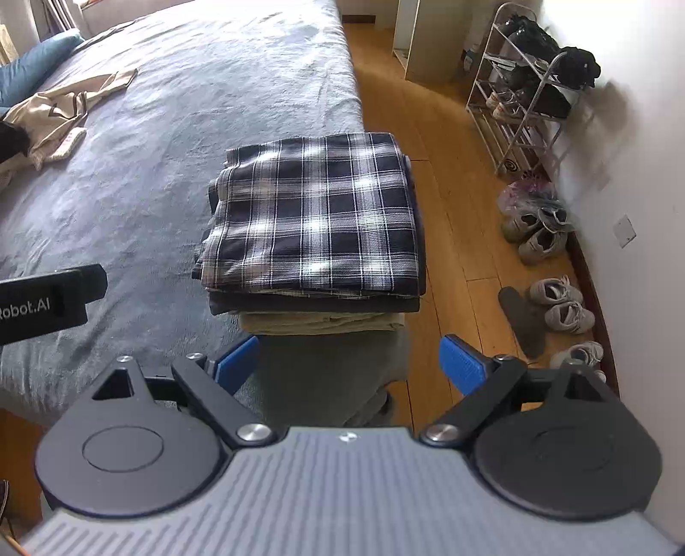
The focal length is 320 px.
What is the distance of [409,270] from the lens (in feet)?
1.10

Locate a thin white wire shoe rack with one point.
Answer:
(522, 99)

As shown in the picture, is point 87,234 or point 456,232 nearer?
point 87,234

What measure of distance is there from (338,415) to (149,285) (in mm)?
334

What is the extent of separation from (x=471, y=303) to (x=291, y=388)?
0.75 m

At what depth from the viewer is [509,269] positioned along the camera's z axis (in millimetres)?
1019

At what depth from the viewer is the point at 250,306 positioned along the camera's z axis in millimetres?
346

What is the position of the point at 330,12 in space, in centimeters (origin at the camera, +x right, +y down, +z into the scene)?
(-5.6, -91.4, 86.8)

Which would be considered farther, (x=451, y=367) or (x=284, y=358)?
(x=284, y=358)

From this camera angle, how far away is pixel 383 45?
5.285ft

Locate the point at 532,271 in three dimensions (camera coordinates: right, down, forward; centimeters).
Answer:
(66.4, 0.5, 101.6)

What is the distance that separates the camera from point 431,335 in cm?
92.5

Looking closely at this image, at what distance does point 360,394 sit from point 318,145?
33.9 cm

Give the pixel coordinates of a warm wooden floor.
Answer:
(445, 171)

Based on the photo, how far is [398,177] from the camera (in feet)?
1.25

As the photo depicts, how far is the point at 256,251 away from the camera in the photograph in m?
0.34

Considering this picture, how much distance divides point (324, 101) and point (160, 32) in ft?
2.95

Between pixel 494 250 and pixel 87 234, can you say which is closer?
pixel 87 234

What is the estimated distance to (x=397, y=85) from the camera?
1422mm
